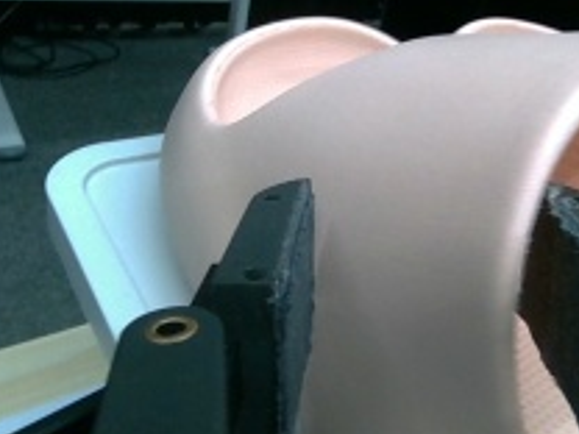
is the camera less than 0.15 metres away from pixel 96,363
Nope.
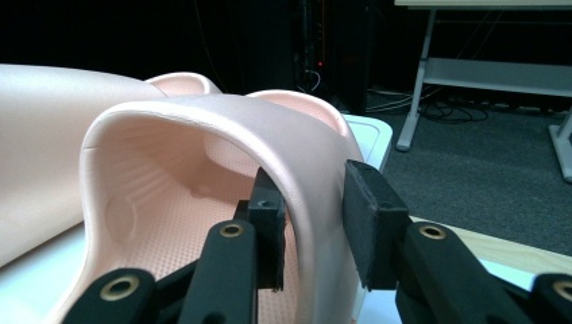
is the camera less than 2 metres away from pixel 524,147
Yep.
